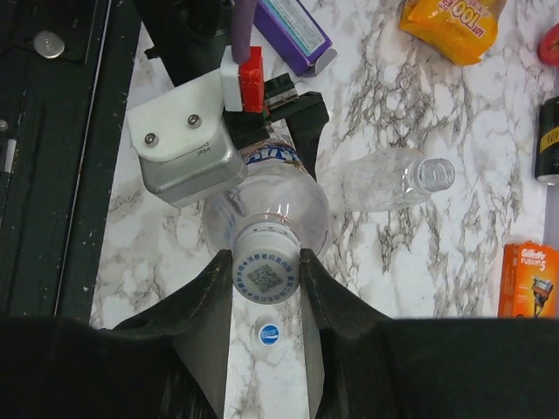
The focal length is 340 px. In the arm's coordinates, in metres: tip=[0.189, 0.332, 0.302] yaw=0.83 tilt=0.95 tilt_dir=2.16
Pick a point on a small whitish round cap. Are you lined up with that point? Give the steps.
Small whitish round cap: at (266, 248)
Spot straight below the gripper: (267, 256)
Gap right in the picture: about -0.004 m
Gap up in the picture: about 0.004 m
Picture right, in the arm's axes = (cos(yaw), sin(yaw)) = (cos(0.83), sin(0.83)) = (0.675, 0.738)
Picture up, in the arm's axes = (-sin(yaw), cos(yaw)) = (-0.738, 0.675)
Move = gap right * picture right + gap up * picture up = -0.004 * (0.675, 0.738) + 0.004 * (-0.738, 0.675) = (-0.006, 0.000) m
New position = tip + move = (0.189, 0.332) + (-0.006, 0.000) = (0.183, 0.332) m
Distance to move = sqrt((-0.006)^2 + 0.000^2) = 0.006 m
Lined up (within 0.02 m)? 0.006 < 0.02, so yes
